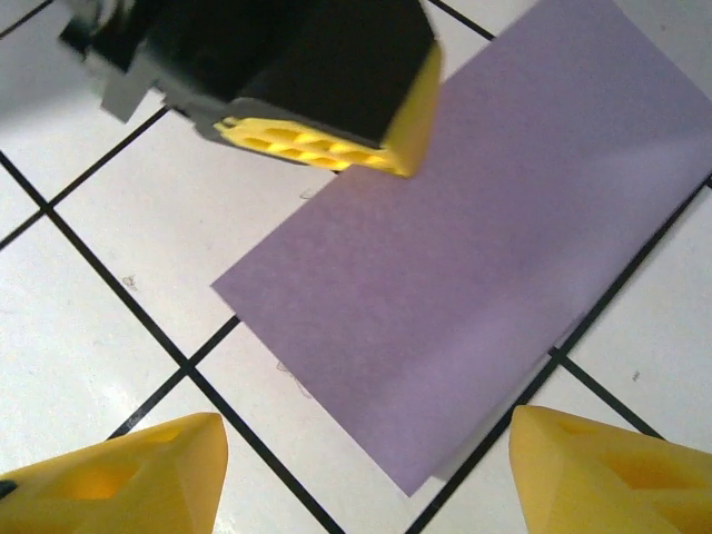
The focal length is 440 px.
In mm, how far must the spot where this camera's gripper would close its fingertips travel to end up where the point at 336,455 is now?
72

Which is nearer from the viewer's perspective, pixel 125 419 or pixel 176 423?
pixel 176 423

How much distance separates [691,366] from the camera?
0.160m

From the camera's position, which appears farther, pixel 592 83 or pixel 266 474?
pixel 592 83

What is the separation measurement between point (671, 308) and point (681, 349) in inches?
0.62

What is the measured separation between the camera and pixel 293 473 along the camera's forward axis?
15.7 cm

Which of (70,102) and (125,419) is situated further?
(70,102)

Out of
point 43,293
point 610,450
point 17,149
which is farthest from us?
point 17,149

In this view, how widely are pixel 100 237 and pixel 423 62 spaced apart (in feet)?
0.498

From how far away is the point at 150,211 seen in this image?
190mm

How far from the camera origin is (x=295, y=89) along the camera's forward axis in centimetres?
9.8

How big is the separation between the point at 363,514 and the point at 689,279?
0.499ft

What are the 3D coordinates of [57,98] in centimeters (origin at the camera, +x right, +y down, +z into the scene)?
(-14.4, -8.4, 21.0)

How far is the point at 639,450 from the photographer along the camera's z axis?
0.229 feet

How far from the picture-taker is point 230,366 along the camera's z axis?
169 millimetres

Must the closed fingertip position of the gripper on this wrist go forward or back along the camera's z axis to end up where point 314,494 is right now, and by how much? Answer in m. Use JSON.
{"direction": "forward", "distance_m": 0.061}

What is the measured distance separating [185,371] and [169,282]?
0.037 meters

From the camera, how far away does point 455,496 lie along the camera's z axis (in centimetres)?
15.2

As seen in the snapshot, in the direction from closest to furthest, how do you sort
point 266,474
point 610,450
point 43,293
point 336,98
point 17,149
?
point 610,450 < point 336,98 < point 266,474 < point 43,293 < point 17,149

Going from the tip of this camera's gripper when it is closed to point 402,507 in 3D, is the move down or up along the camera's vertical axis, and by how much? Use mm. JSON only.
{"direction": "down", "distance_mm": 48}

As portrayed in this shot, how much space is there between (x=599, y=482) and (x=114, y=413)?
166mm

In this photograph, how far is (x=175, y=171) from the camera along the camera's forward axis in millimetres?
195

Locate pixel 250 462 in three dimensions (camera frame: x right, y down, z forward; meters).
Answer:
(-0.038, 0.069, 0.158)

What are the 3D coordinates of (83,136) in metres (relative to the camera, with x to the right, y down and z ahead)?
(-0.127, -0.063, 0.203)

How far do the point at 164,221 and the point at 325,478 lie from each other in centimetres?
12.3

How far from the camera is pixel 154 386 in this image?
16.8 centimetres

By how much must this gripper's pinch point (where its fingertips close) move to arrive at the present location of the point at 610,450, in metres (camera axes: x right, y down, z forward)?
(0.039, -0.006, -0.023)
